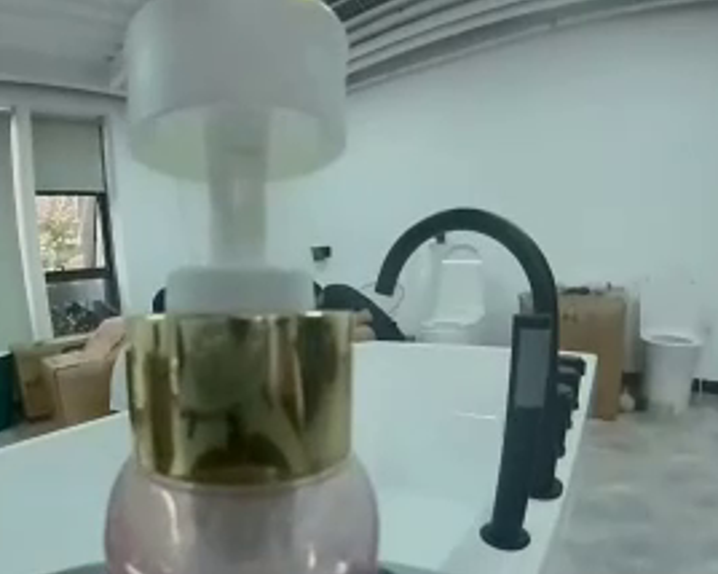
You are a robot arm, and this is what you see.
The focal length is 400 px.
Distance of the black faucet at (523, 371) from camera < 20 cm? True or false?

false

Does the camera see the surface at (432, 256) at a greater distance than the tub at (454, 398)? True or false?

true

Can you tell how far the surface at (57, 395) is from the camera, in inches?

69.1 in

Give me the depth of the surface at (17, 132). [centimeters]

253.0 cm

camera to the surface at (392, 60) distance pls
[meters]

3.323 m

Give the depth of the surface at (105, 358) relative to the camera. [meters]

1.960 m

